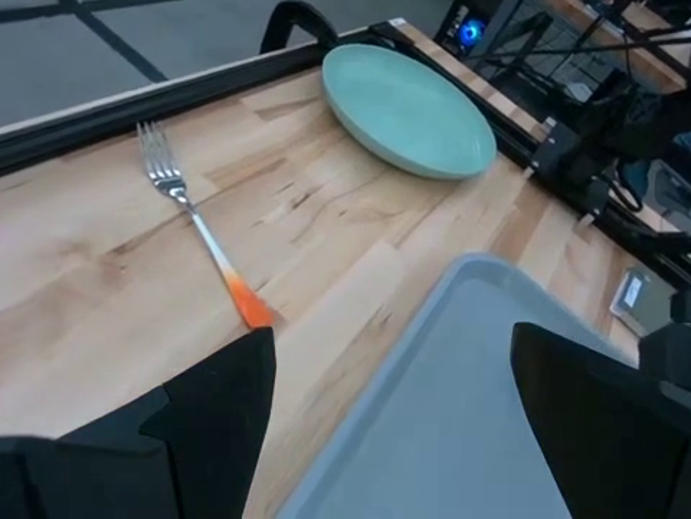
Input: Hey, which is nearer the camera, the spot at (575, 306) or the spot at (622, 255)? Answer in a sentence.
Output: Between the spot at (575, 306) and the spot at (622, 255), the lens is nearest to the spot at (575, 306).
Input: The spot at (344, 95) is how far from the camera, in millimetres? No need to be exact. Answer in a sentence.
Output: The depth of the spot at (344, 95) is 593 millimetres.
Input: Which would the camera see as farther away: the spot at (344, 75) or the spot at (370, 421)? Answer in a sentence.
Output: Of the spot at (344, 75) and the spot at (370, 421), the one with the larger depth is the spot at (344, 75).
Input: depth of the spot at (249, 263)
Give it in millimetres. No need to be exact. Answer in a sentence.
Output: The spot at (249, 263) appears at a camera distance of 387 millimetres.
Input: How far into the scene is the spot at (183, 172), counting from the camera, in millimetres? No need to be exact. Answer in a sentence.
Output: From the viewpoint of this photo, the spot at (183, 172) is 418 millimetres away.
